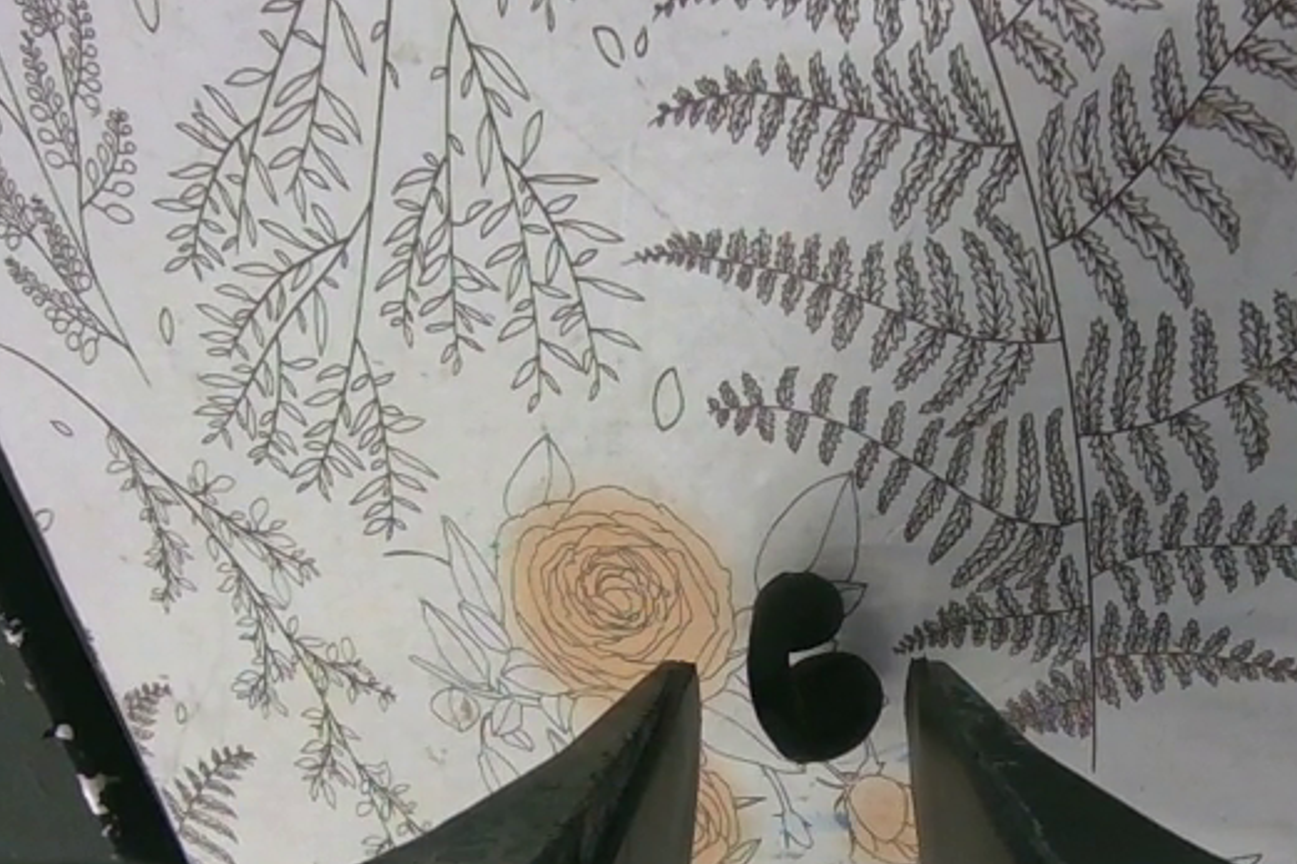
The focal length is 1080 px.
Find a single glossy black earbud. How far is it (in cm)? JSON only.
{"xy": [812, 668], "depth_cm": 15.6}
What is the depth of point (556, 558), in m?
0.170
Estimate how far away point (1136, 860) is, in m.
0.079
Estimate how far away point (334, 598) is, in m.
0.185
